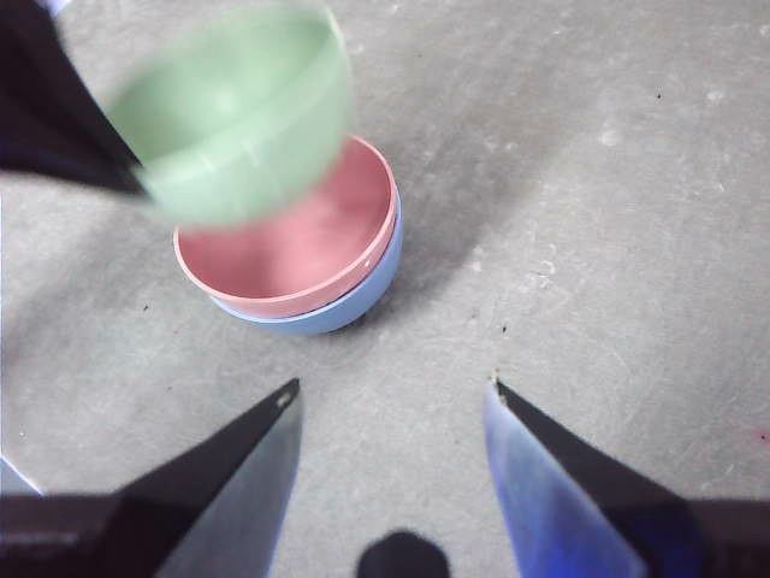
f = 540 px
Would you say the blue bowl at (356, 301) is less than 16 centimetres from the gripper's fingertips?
no
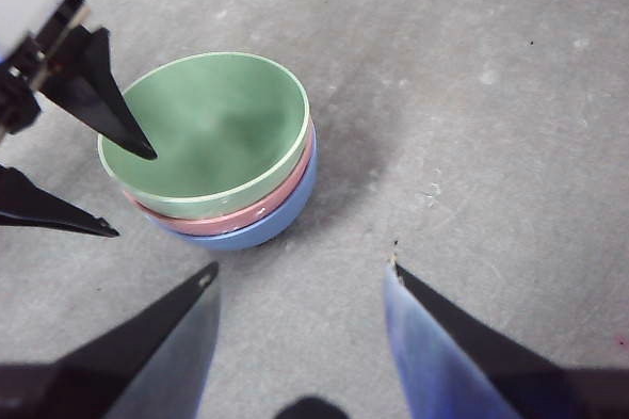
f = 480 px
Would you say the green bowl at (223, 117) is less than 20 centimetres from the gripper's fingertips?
no
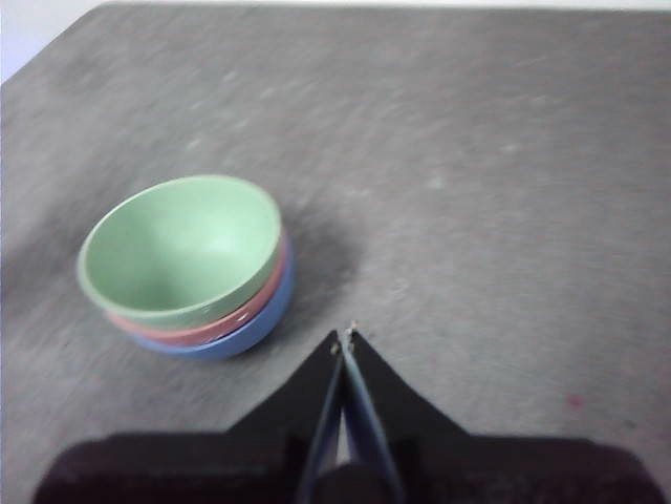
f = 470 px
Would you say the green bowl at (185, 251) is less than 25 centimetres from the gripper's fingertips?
no
